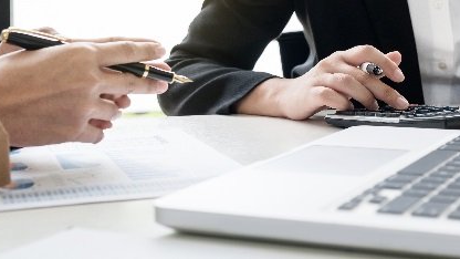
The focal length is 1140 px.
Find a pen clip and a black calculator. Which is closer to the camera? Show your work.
Pen clip: at (32, 33), depth ≈ 91.0 cm
Black calculator: at (429, 116), depth ≈ 103.7 cm
Comparison: 91.0 < 103.7
Closer to the camera: pen clip
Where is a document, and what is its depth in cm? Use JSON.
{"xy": [102, 169], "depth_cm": 89.1}
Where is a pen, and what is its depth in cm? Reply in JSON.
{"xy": [55, 40], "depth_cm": 92.5}
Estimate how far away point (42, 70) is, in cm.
87.0
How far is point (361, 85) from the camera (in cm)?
113.4
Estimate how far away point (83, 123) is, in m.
0.936
